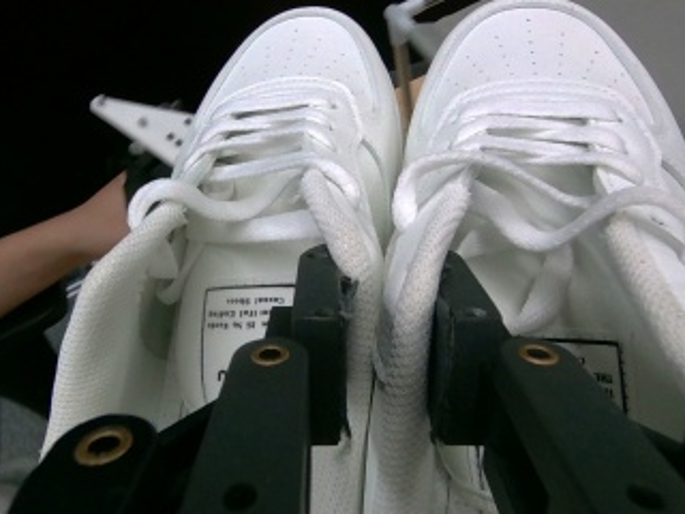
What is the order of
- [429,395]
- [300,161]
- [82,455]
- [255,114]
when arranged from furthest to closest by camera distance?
[255,114], [300,161], [429,395], [82,455]

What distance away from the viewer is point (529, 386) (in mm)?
65

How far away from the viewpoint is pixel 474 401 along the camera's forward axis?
3.15 inches

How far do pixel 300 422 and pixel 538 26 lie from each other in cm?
17.6

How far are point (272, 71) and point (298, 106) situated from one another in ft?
0.08

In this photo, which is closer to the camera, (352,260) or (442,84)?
(352,260)

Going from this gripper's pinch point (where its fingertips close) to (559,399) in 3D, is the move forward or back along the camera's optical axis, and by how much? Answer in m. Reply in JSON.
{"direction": "back", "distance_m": 0.050}

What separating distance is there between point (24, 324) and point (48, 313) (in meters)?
0.02

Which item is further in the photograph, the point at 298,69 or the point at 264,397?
the point at 298,69

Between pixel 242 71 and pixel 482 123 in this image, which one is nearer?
pixel 482 123

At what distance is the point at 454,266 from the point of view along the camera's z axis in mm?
98

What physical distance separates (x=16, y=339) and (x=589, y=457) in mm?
525

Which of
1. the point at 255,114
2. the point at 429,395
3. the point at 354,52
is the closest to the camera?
the point at 429,395

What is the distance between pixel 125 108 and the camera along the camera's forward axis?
32.3 cm

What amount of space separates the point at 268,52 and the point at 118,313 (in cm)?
12.8

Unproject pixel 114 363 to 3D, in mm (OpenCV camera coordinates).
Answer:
(-53, 24, 107)

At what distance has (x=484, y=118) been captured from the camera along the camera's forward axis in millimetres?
149

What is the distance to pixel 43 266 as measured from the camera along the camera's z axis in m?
0.41

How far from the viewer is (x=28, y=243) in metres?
0.40

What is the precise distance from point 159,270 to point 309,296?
0.06 metres

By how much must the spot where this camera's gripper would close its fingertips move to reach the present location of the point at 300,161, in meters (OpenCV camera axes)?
(-0.020, -0.034, 0.024)

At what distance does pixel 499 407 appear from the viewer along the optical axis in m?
0.07

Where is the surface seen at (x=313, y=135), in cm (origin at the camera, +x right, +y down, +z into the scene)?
(-0.9, -3.9, 14.9)

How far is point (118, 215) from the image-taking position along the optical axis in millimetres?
382

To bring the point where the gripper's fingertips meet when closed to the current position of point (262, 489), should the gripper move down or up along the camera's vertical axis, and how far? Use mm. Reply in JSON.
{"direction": "down", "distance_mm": 18}

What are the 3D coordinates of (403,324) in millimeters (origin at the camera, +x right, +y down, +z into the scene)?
(12, 13, 90)

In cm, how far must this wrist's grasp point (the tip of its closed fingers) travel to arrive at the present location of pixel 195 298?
6.5
